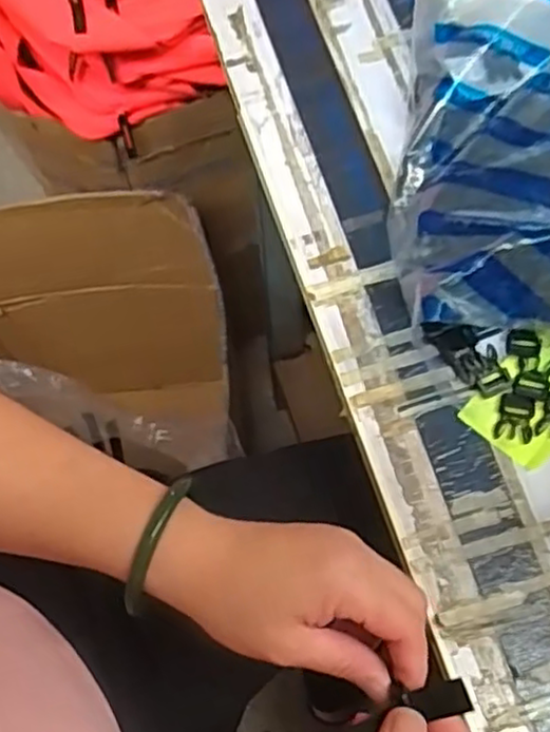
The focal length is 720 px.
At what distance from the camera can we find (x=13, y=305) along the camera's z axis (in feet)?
3.673

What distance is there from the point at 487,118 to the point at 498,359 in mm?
150

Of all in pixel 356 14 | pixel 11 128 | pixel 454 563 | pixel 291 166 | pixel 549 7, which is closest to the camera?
pixel 454 563

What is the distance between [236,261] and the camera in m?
1.211

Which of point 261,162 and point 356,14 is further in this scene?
point 356,14

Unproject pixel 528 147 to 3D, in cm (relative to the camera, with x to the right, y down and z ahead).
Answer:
(15.0, -12.2, 47.4)

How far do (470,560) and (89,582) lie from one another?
10.25 inches

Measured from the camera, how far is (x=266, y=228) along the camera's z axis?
0.994 metres

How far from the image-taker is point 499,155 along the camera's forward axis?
481mm

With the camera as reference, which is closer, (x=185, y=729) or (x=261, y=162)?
(x=185, y=729)

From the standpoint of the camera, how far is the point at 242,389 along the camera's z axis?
1538mm

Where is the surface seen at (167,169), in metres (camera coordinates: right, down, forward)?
(-0.142, -0.241, 1.021)

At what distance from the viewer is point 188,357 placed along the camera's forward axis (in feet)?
4.228

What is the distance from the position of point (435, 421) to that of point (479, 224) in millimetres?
117

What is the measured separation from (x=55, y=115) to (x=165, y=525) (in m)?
0.747

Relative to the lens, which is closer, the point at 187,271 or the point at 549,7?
the point at 549,7

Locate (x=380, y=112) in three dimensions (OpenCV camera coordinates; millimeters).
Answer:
(75, -174, 580)

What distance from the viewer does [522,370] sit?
1.565 feet

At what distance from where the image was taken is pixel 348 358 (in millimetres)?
487

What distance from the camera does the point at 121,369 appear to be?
1310 mm

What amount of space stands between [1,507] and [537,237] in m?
0.321

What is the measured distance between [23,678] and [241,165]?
0.819m

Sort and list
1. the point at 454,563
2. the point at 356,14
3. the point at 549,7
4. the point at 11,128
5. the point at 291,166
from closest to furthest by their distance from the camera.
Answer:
the point at 454,563, the point at 549,7, the point at 291,166, the point at 356,14, the point at 11,128
